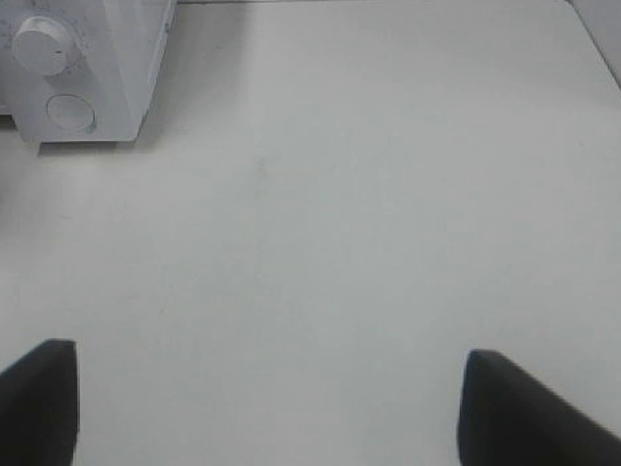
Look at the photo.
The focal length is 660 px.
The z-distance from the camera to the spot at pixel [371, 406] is thirty-eight centimetres.
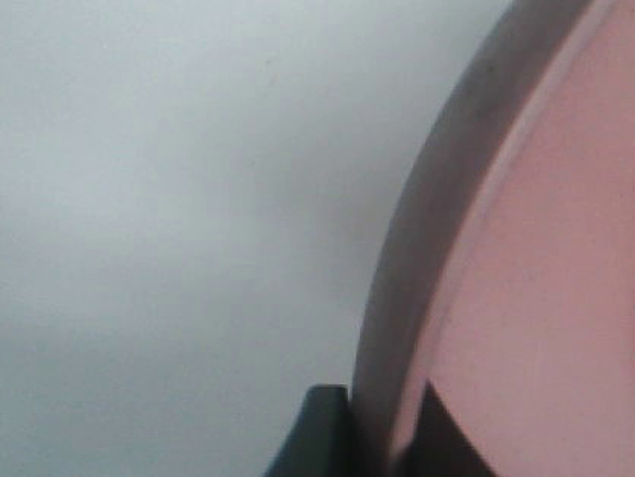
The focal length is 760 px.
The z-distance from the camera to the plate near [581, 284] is thirteen centimetres.
